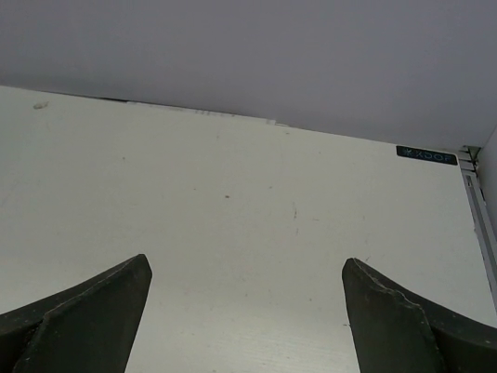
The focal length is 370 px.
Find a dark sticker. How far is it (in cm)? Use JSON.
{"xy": [411, 153], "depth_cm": 67.4}
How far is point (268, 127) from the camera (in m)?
0.71
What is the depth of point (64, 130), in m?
0.69
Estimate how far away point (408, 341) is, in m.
0.09
